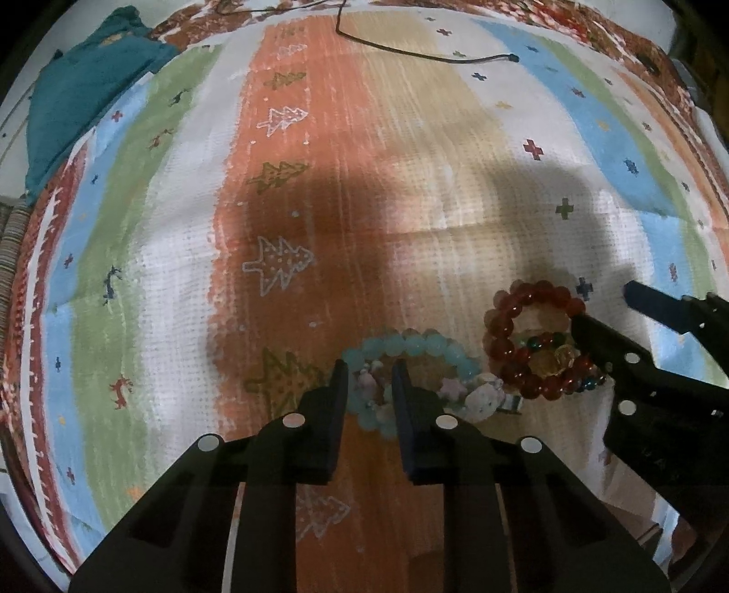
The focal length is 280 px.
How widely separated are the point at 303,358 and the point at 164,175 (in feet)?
0.638

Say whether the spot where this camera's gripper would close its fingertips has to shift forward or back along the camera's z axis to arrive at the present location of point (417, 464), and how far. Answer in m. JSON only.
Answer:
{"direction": "back", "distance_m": 0.064}

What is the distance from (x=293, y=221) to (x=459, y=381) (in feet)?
0.413

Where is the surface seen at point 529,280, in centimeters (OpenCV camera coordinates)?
(9.4, -1.2, 14.5)

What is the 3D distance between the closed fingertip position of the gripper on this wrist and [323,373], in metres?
0.023

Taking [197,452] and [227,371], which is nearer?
[197,452]

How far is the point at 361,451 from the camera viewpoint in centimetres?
12.2

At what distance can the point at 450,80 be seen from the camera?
0.622ft

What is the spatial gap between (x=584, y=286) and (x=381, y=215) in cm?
13.9

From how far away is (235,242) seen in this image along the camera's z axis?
151mm

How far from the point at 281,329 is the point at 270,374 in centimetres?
2.4

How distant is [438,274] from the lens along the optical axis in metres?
0.147

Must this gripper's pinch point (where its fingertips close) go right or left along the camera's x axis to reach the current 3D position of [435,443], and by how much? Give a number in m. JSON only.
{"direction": "right", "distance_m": 0.020}

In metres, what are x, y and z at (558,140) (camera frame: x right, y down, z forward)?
(0.161, -0.137, 0.169)

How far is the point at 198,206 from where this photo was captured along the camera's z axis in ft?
0.516

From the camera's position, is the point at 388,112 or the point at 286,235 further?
the point at 388,112

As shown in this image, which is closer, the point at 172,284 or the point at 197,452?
the point at 197,452

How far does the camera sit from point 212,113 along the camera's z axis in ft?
0.615

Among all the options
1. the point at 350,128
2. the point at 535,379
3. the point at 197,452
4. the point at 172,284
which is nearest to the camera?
the point at 197,452

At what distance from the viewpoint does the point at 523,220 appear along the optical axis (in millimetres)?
153

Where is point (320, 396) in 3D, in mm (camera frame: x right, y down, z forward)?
(-17, 33, 91)

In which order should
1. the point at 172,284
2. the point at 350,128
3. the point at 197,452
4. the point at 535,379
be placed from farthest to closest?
the point at 350,128 → the point at 172,284 → the point at 535,379 → the point at 197,452

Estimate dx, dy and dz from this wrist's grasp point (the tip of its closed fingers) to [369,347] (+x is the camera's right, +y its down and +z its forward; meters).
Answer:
(0.000, -0.012, 0.006)

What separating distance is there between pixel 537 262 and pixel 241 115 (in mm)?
254

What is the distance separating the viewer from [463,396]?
12.2 centimetres

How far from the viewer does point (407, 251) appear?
0.493ft

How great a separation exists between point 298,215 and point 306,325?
2.53 inches
